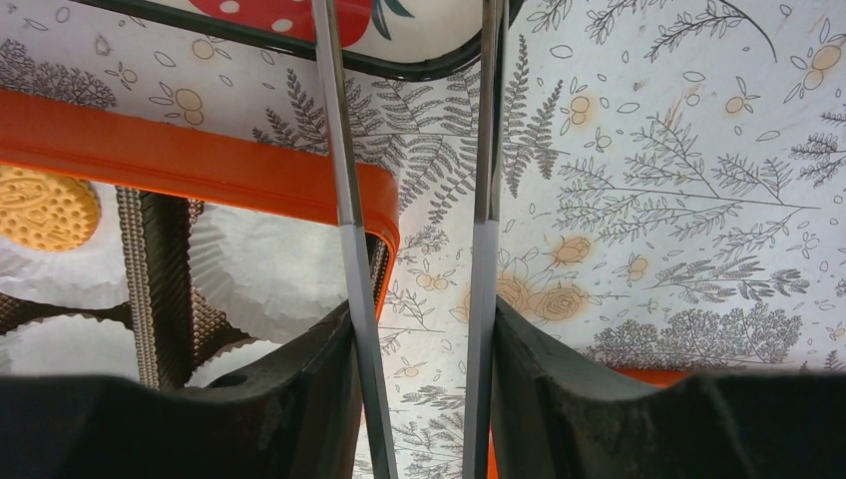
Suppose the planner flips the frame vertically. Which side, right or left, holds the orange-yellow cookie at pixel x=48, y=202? left
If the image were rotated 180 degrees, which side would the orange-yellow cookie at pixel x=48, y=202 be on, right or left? right
